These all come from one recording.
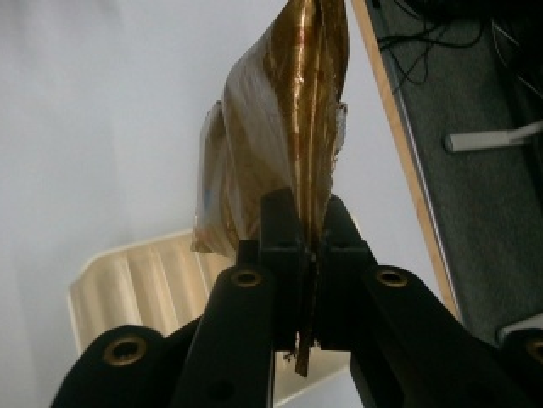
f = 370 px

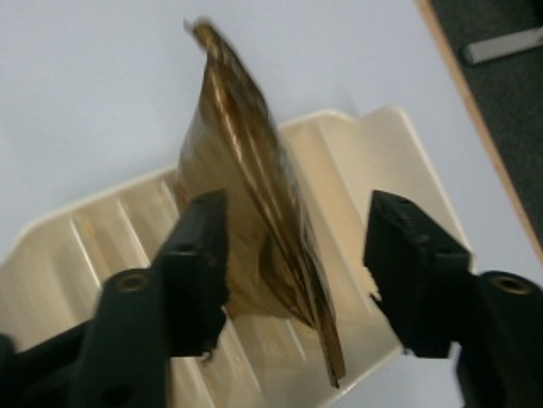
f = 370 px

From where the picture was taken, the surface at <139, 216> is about 24.2 centimeters away.
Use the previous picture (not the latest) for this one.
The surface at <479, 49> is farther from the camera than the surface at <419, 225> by 116.1 centimeters.
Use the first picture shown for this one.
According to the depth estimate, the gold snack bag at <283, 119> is 8.6 centimeters from the camera.
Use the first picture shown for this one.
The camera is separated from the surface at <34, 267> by 30.2 centimeters.
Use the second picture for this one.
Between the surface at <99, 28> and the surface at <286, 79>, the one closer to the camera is the surface at <99, 28>.
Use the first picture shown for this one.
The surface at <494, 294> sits 141.4 centimeters from the camera.
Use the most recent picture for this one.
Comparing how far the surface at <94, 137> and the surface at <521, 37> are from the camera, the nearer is the surface at <94, 137>.
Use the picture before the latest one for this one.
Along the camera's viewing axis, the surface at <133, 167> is 35.1 centimeters out.
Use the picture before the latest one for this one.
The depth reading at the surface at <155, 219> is 35.0 centimeters.
